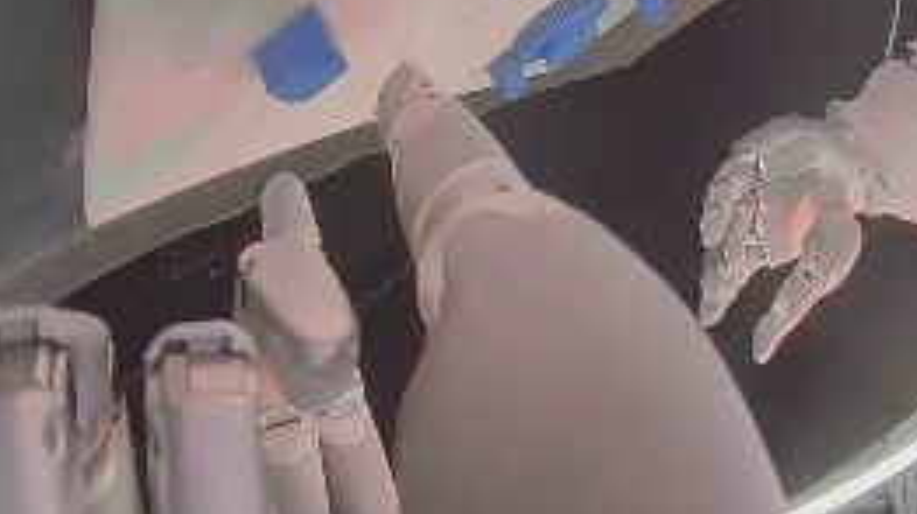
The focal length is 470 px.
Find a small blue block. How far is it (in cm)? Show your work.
Pixel: (302, 54)
Edges: (268, 83), (335, 33)
Apparent span = √((335 − 268)² + (83 − 33)²) = 84 px
Actual span ≈ 2.1 cm
Depth = focal length × actual span / apparent span = 470 × 2.1 / 84 = 11.8 cm
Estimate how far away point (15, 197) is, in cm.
10.6
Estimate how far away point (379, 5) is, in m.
0.142
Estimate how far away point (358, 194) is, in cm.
84.1
